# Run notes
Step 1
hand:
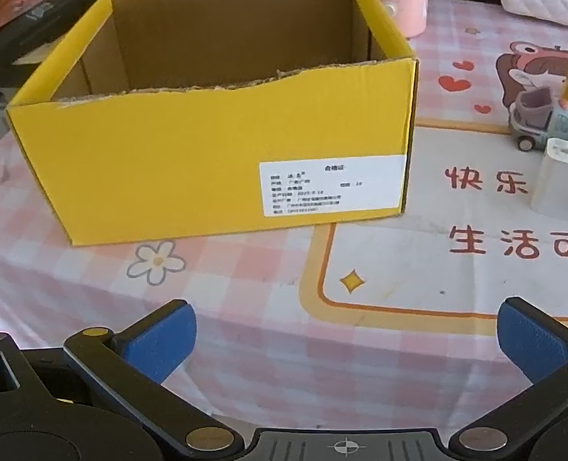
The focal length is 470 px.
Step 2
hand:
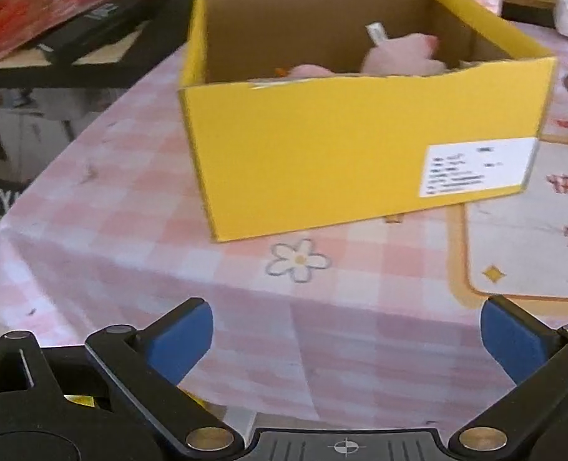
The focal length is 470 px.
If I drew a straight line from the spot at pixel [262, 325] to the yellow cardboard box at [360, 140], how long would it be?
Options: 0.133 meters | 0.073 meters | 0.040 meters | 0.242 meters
0.133 meters
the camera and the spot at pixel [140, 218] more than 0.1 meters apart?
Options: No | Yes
Yes
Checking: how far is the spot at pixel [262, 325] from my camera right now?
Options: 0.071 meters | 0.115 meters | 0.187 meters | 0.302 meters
0.302 meters
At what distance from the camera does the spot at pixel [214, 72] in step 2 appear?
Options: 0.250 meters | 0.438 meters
0.438 meters
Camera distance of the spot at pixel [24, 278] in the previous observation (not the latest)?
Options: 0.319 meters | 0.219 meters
0.319 meters
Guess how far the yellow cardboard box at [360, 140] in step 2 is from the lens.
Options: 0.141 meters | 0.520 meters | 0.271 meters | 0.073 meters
0.271 meters
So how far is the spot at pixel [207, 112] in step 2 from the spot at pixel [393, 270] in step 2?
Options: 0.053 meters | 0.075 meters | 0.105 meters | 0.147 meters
0.147 meters
